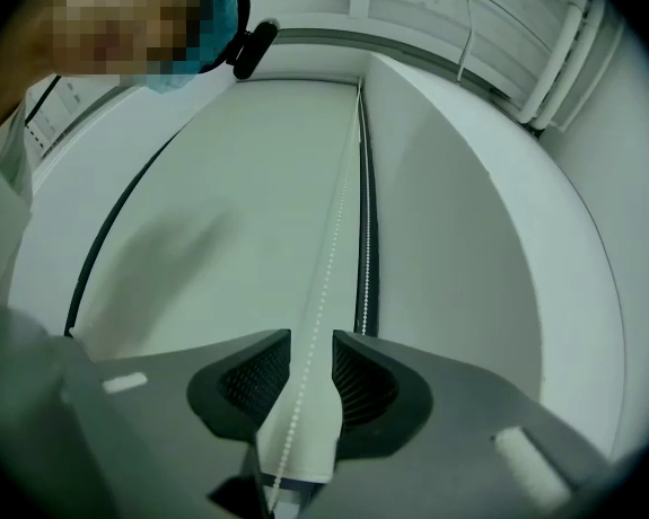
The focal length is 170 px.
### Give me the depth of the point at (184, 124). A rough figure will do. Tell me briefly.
Maybe 45 centimetres.

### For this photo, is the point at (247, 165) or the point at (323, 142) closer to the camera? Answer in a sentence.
The point at (247, 165) is closer.

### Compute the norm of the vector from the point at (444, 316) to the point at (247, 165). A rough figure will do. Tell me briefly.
About 46 centimetres apart.

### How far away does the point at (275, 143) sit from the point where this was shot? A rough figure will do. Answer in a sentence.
I'd say 40 centimetres.

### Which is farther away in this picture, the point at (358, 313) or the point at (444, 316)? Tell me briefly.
The point at (358, 313).

